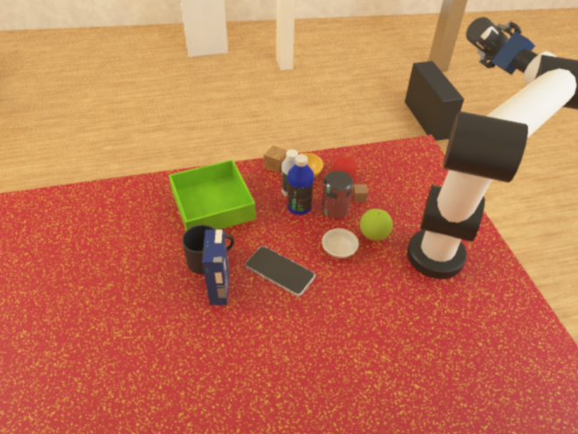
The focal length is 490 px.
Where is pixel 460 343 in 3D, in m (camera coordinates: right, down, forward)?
(0.367, 0.269, 1.057)

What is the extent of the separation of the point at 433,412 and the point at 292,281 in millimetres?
402

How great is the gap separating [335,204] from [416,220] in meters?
0.23

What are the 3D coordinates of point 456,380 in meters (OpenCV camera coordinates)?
(0.338, 0.330, 0.999)

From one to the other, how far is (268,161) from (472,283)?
24.83 inches

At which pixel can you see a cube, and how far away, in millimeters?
(275, 159), 1383 millimeters

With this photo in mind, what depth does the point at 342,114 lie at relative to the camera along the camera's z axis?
109.26 inches

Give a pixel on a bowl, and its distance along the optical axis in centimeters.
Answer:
(339, 243), 123.4 centimeters

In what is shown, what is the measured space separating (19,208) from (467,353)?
1173 millimetres

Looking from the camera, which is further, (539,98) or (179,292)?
(179,292)

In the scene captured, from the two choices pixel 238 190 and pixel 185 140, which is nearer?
pixel 238 190

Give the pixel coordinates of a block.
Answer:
[360,193]

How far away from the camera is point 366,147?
1.50 m

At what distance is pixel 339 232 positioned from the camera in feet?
4.06

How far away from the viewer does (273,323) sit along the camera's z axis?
3.539 feet

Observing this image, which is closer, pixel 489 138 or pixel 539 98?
pixel 489 138

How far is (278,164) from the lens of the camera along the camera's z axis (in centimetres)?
139.0

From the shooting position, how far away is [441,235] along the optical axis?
3.620 feet

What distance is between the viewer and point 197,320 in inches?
42.47

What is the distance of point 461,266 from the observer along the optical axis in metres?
1.16
